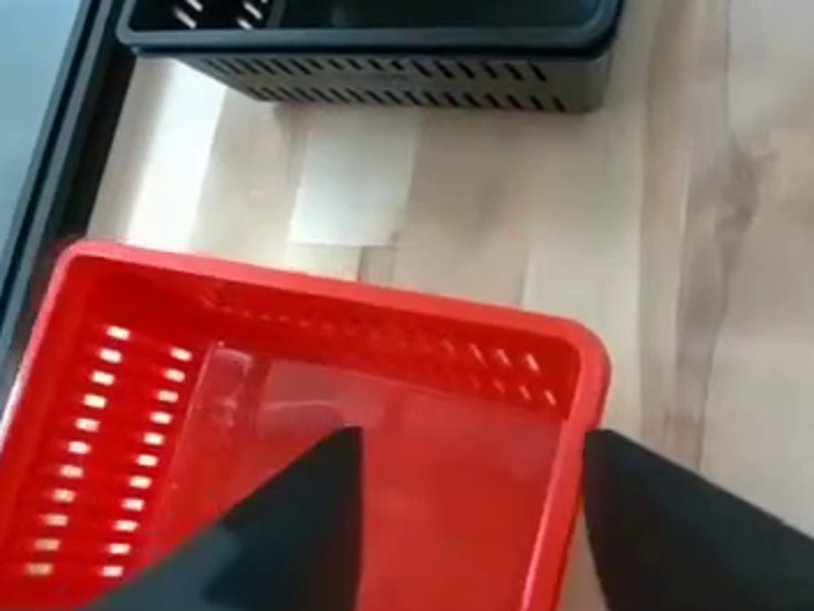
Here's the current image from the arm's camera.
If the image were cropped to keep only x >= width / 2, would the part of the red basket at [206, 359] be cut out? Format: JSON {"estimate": "yes"}
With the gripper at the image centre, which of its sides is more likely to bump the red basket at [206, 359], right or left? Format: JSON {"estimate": "left"}
